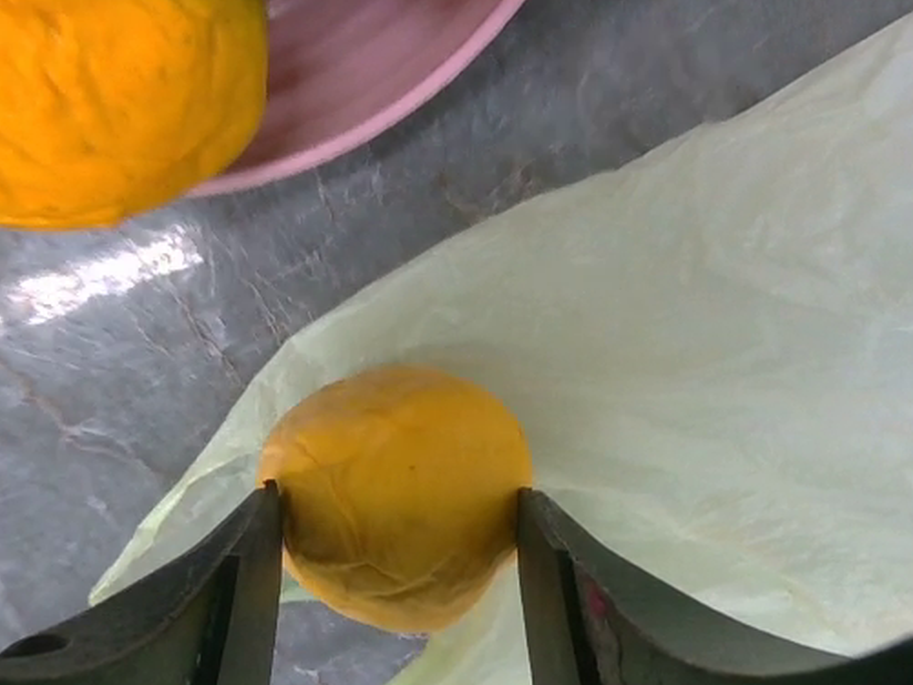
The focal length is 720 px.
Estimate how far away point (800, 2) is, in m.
0.174
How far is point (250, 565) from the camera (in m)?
0.107
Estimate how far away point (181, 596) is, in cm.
9.0
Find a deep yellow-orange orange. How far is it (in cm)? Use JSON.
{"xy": [401, 465], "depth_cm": 14.0}
